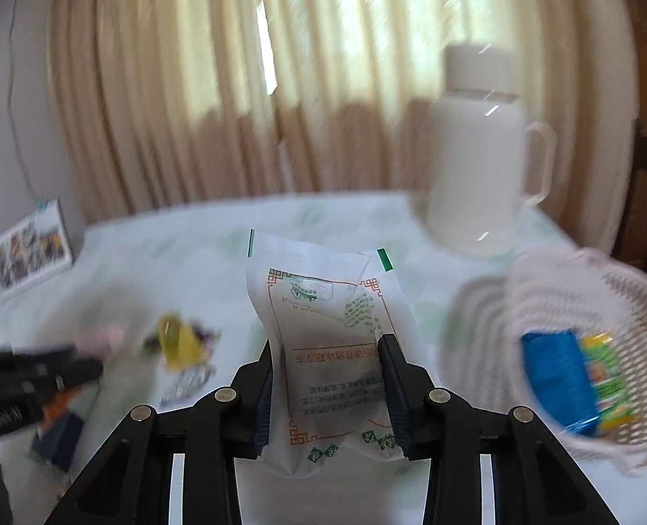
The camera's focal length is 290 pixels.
1. Which one is farther, camera-wise: the spot at (549, 355) or the spot at (224, 243)? Answer in a sentence.
The spot at (224, 243) sits farther back.
2. Give me the depth of the spot at (333, 104). A rough figure will do. Answer in a sentence.
Its depth is about 0.75 m.
3. In this picture, how far from the camera is the spot at (357, 165)? A rough figure will do. Answer in a sentence.
The spot at (357, 165) sits about 0.88 m away.
4. When you look at this photo, can you tell me which of the two, the spot at (492, 187) or the spot at (168, 73), is positioned farther away from the camera that took it? Tell me briefly.
Looks like the spot at (168, 73).
5. What's the distance to the spot at (437, 181) from the camera position? A rough figure will do. Answer in a sentence.
It's roughly 0.31 m from the lens.
6. Not the pixel distance, the real one: how far is the spot at (549, 355) from the spot at (357, 165)? A rough figure will do. Tell me briefly.
About 0.83 m apart.
